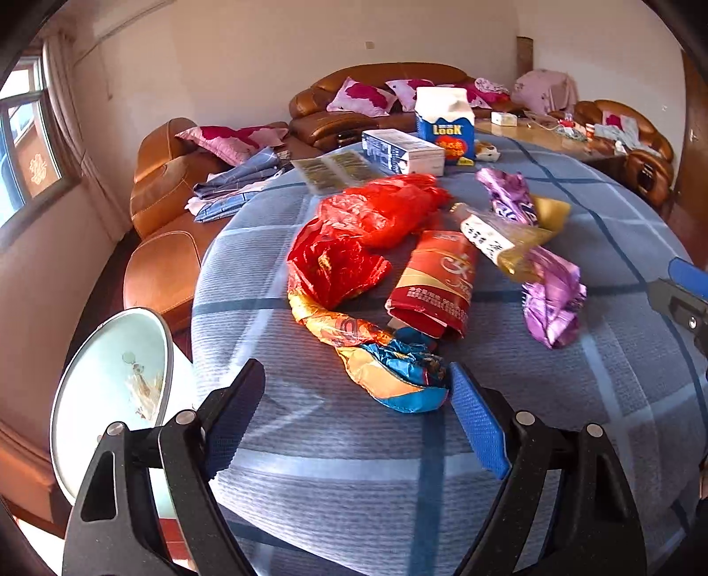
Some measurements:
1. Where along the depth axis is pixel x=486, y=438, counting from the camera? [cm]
7.0 cm.
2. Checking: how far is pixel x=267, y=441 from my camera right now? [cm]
11.0 cm.
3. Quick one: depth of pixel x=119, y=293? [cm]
143.0 cm.
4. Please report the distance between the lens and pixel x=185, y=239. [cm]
79.7 cm.
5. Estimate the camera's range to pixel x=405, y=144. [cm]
29.6 cm.
